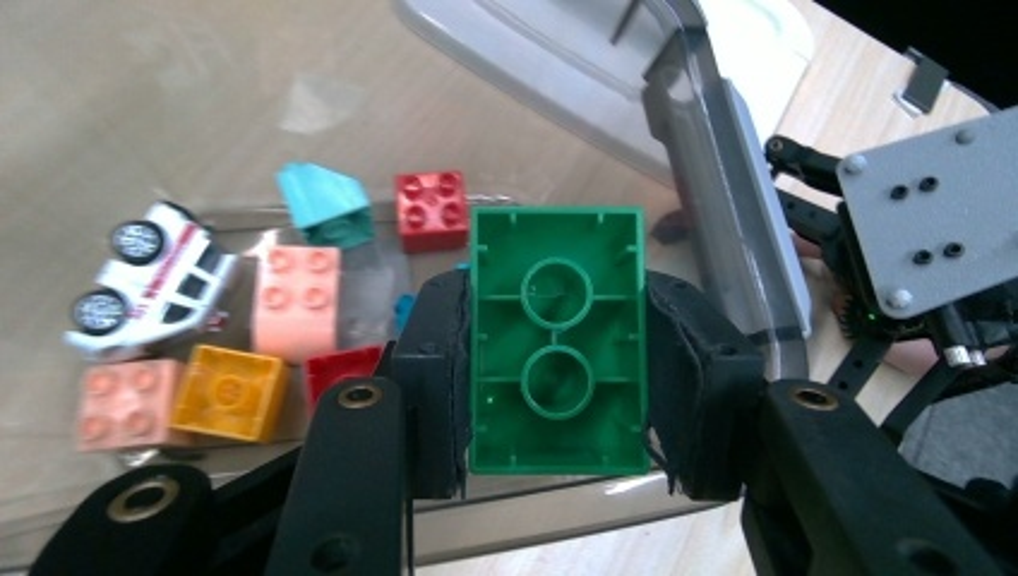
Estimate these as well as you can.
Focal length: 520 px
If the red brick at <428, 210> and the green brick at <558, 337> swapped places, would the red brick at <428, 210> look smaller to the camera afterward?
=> no
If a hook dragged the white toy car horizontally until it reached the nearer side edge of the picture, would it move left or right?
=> left
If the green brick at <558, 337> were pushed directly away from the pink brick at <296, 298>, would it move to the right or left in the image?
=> right
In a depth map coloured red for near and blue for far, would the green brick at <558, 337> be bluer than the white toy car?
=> no
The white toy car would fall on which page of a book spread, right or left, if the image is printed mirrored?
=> right
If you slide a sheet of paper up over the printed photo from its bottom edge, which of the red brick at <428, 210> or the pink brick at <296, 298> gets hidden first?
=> the pink brick
